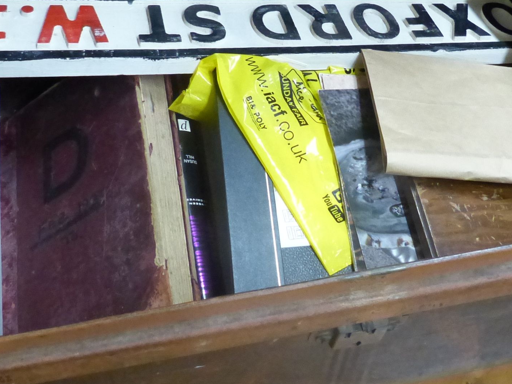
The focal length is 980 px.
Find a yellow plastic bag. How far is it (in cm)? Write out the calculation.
Position in the image: (280, 138)
Edges: (224, 54), (351, 262)
Apparent size = √((351 − 224)² + (262 − 54)²) = 244 px
True size ≈ 20.9 cm
Depth = focal length × true size / apparent size = 980 × 20.9 / 244 = 83.9 cm
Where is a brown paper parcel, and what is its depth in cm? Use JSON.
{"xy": [508, 119], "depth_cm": 87.5}
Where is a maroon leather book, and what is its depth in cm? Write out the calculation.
Position in the image: (78, 208)
Edges: (73, 322), (80, 78)
Apparent size = √((80 − 73)² + (322 − 78)²) = 244 px
True size ≈ 20.9 cm
Depth = focal length × true size / apparent size = 980 × 20.9 / 244 = 83.9 cm
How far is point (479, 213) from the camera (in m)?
0.828
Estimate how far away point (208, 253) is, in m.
0.813
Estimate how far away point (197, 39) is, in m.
0.885
